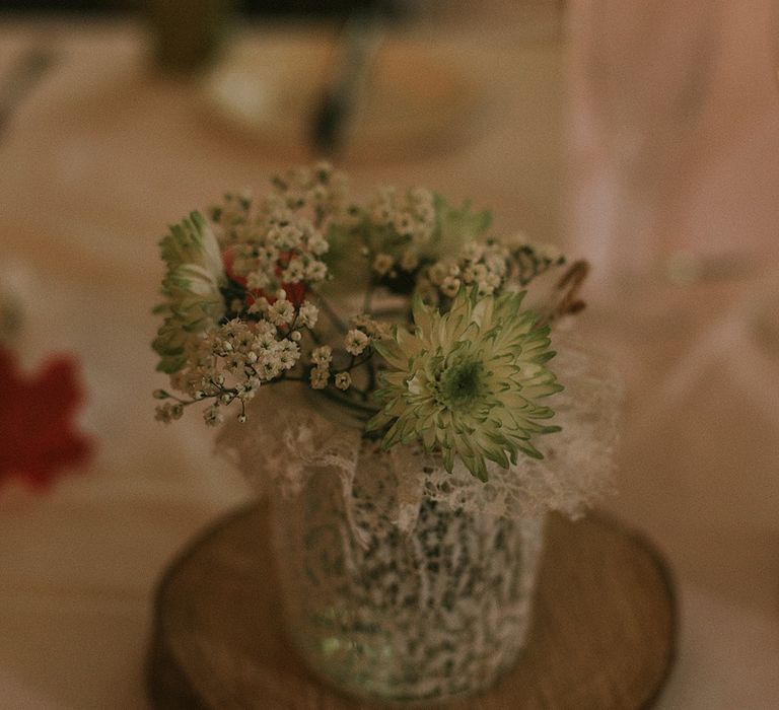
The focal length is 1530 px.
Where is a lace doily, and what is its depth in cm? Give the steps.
Pixel: (418, 474)
Endpoints: (220, 452), (613, 446)
Size in the image = √((613 − 220)² + (452 − 446)²) = 393 px
Real size ≈ 12.5 cm
Depth = focal length × real size / size in the image = 1530 × 12.5 / 393 = 48.7 cm
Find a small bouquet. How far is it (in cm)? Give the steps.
Pixel: (380, 335)
Endpoints: (165, 262), (599, 404)
Size in the image = √((599 − 165)² + (404 − 262)²) = 457 px
Real size ≈ 14.3 cm
Depth = focal length × real size / size in the image = 1530 × 14.3 / 457 = 47.9 cm
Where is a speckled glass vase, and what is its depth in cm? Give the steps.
Pixel: (402, 591)
Endpoints: (276, 557), (527, 626)
Size in the image = √((527 − 276)² + (626 − 557)²) = 260 px
Real size ≈ 8.7 cm
Depth = focal length × real size / size in the image = 1530 × 8.7 / 260 = 51.2 cm
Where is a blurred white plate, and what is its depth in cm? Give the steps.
Pixel: (378, 119)
Endpoints: (202, 86), (478, 111)
Size in the image = √((478 − 202)² + (111 − 86)²) = 277 px
Real size ≈ 16.9 cm
Depth = focal length × real size / size in the image = 1530 × 16.9 / 277 = 93.3 cm
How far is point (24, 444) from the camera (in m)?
0.664
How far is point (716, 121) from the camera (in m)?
0.734
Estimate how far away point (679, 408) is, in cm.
70.0
